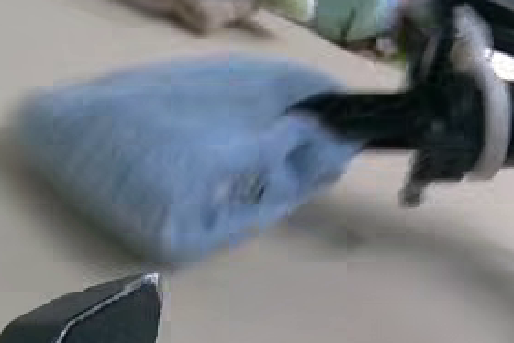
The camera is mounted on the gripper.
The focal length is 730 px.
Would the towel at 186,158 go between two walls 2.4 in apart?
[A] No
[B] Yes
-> [A]
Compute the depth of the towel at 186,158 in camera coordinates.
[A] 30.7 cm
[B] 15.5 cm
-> [A]
